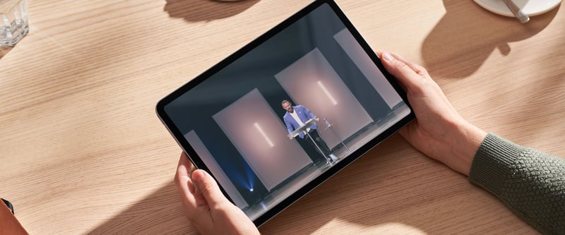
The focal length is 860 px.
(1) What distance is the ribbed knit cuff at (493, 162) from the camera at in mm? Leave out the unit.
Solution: 1080
